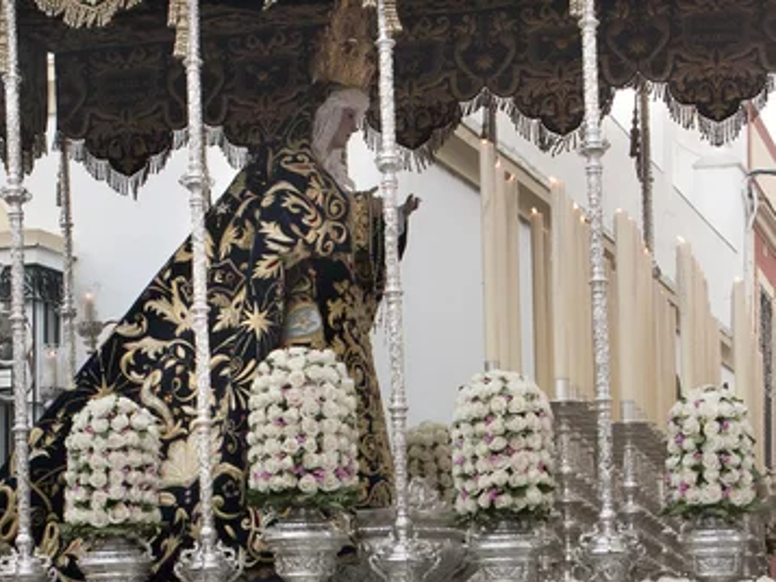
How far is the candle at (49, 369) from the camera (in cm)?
1726.3
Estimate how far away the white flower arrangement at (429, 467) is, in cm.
1454.1
